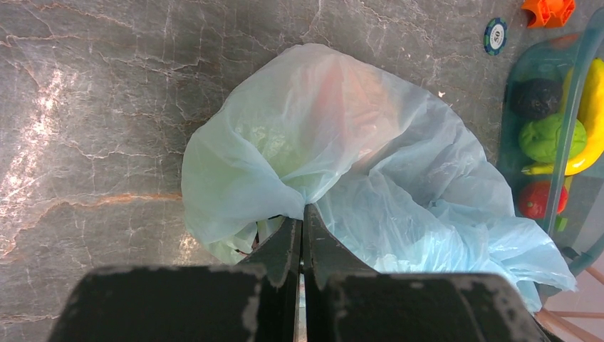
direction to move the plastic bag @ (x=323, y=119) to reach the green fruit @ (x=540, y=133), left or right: right
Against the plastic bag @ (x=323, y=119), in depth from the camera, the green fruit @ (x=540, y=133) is farther.
